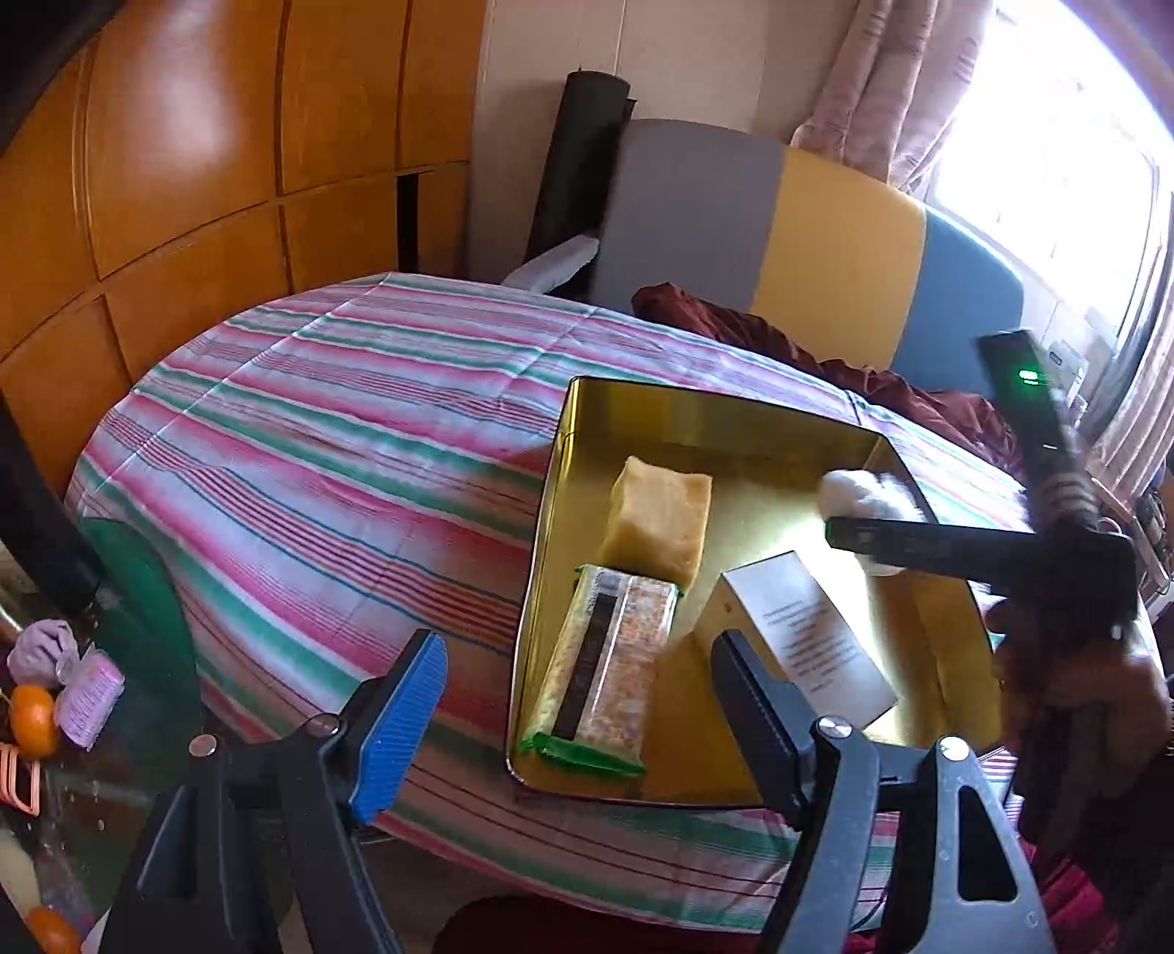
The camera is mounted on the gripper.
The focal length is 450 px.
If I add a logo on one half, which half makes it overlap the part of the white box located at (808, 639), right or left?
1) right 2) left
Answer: 1
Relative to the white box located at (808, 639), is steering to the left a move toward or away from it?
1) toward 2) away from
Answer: 2
